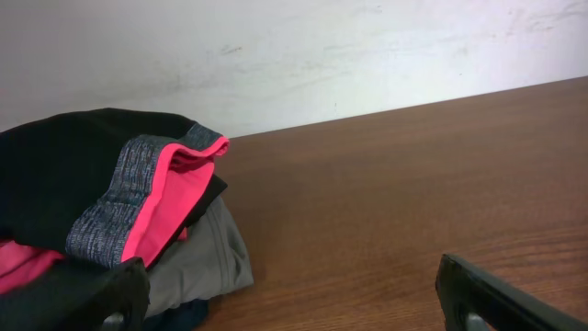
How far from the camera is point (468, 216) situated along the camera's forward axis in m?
0.336

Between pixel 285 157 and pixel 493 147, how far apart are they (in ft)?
1.069

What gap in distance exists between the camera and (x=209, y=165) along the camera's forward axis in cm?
32.0

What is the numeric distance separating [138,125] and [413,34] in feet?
1.677

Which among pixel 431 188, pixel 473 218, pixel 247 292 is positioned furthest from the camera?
pixel 431 188

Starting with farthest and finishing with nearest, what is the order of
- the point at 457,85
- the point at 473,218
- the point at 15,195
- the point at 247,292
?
the point at 457,85 > the point at 473,218 > the point at 247,292 > the point at 15,195

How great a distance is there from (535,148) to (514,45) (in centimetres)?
28.5

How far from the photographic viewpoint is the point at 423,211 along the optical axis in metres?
0.354

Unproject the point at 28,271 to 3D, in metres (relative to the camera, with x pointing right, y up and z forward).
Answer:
(-0.195, -0.077, 0.216)

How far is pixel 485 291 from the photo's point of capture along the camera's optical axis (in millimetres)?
72

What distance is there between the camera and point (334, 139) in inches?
21.58

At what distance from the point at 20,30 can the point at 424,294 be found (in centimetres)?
71.1

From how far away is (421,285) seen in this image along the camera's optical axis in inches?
10.67

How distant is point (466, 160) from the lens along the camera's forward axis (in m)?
0.432

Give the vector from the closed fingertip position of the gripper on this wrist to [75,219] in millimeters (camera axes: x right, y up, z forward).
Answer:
(-146, -2, 103)

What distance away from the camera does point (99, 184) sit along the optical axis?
8.77 inches

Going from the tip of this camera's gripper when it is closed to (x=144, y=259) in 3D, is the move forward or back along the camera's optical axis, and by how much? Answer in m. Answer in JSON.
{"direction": "forward", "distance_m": 0.113}

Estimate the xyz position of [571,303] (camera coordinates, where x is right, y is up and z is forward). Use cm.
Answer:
(22.3, -11.1, 23.8)

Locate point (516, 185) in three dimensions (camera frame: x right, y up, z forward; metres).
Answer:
(0.277, -0.024, 0.370)

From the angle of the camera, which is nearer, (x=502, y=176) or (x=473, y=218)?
(x=473, y=218)

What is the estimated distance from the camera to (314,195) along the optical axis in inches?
16.14

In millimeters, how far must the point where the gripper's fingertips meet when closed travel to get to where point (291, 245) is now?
248

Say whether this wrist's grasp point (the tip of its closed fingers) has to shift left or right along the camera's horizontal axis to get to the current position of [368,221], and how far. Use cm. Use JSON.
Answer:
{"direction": "right", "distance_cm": 8.8}

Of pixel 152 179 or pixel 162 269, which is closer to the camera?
pixel 152 179

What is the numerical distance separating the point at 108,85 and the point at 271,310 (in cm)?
51.6

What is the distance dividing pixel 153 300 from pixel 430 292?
235 millimetres

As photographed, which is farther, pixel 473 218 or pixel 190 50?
pixel 190 50
